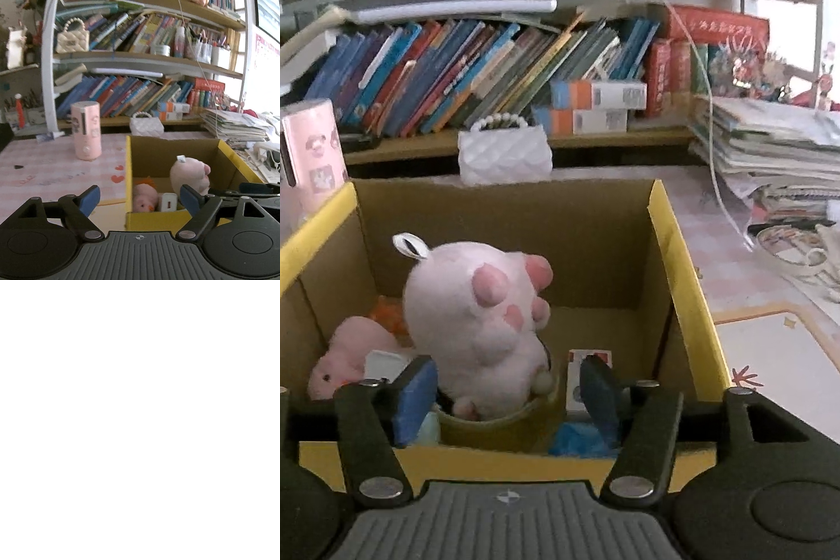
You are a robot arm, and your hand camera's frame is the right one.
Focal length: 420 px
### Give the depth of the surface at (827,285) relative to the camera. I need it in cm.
38.3 centimeters.

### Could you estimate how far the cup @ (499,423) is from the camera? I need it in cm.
22.3 centimeters.

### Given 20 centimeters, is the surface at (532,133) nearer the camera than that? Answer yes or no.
No.

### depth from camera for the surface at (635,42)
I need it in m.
0.618 meters.

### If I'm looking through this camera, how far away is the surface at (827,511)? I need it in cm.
4.8 centimeters.

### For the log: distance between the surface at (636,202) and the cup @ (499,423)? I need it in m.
0.178 meters.

